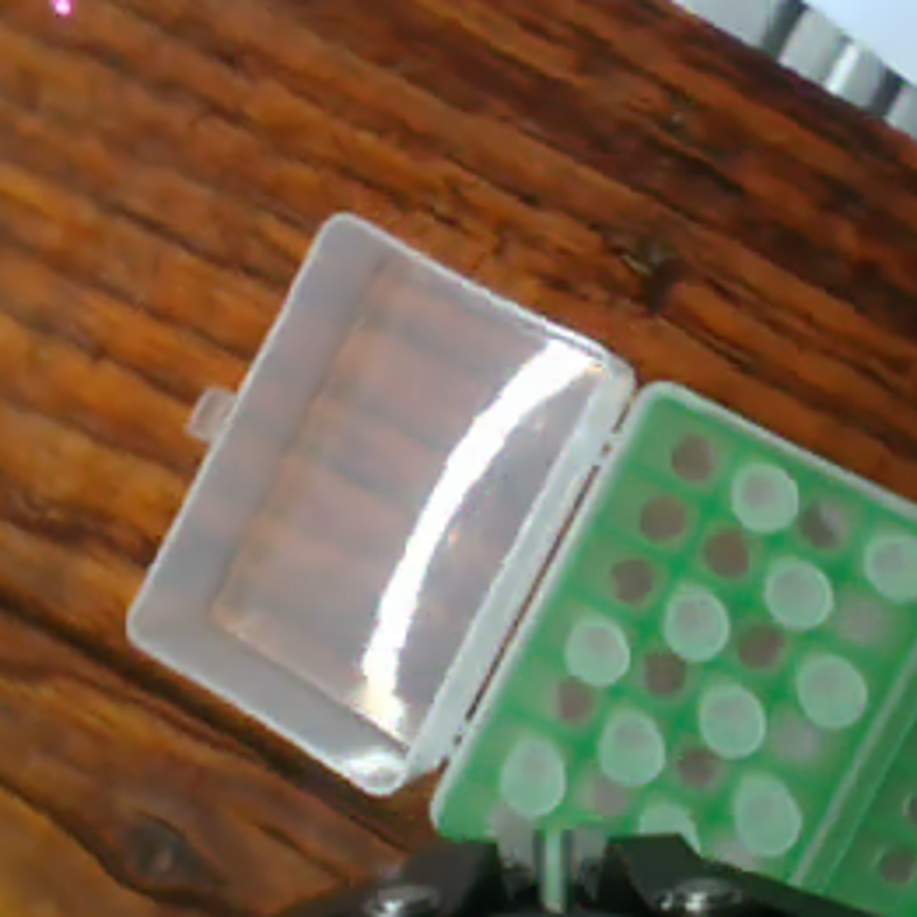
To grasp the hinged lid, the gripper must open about 9.4 cm.
